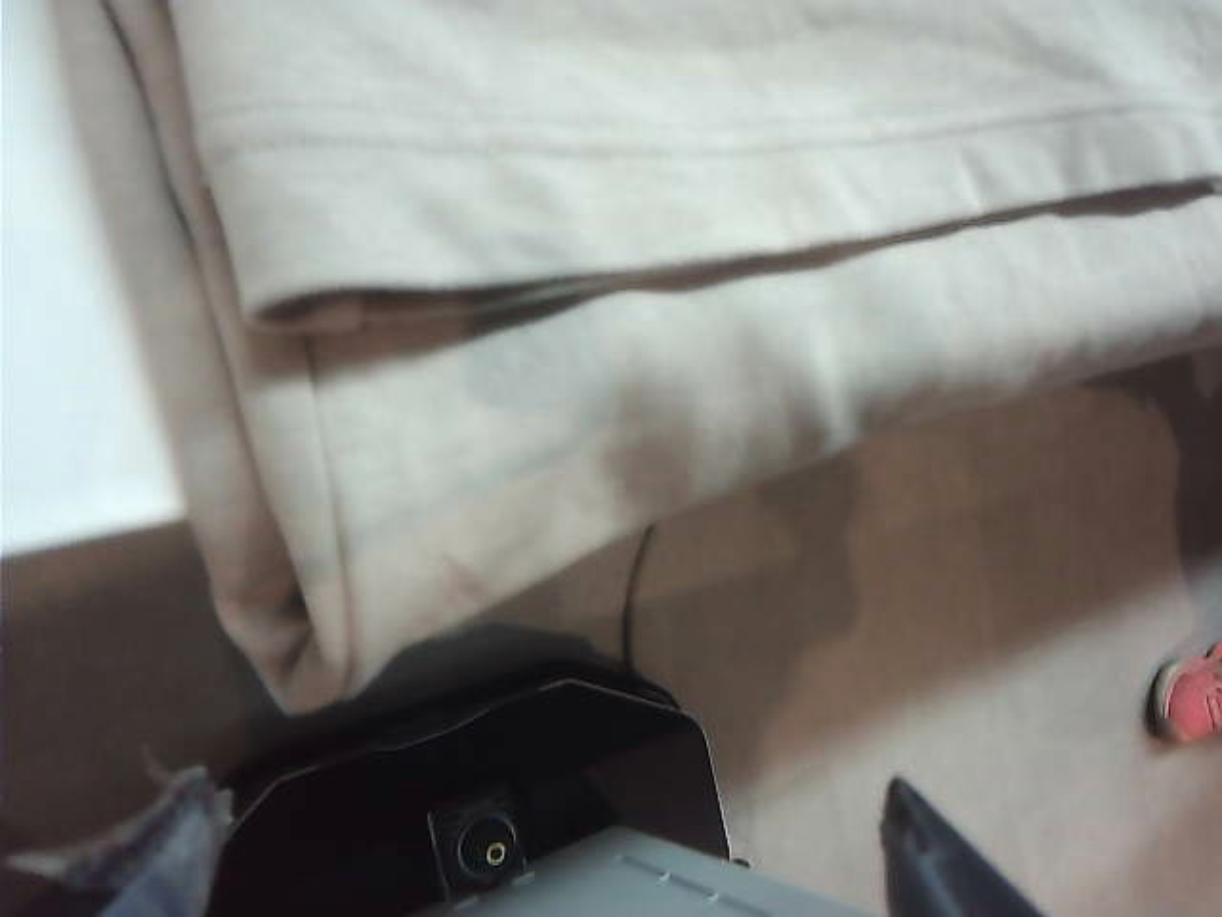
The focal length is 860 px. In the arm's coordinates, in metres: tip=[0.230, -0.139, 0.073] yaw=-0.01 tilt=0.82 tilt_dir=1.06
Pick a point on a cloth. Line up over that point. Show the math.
Cloth: pixel (554, 276)
Spot straight below the gripper: (423, 747)
Offset right in the image ≈ 0.009 m
Offset up in the image ≈ 0.074 m
Image right, in the arm's axes = (cos(yaw), sin(yaw)) = (cos(-0.01), sin(-0.01)) = (1.000, -0.010)
Image up, in the arm's axes = (-sin(yaw), cos(yaw)) = (0.010, 1.000)
Move = offset right × image right + offset up × image up = 0.009 × (1.000, -0.010) + 0.074 × (0.010, 1.000) = (0.010, 0.074) m
New position = tip + move = (0.230, -0.139) + (0.010, 0.074) = (0.240, -0.065) m
Length of the move = √(0.010² + 0.074²) = 0.075 m
Lined up before moving (within 0.02 m)? 0.075 ≥ 0.02, so no
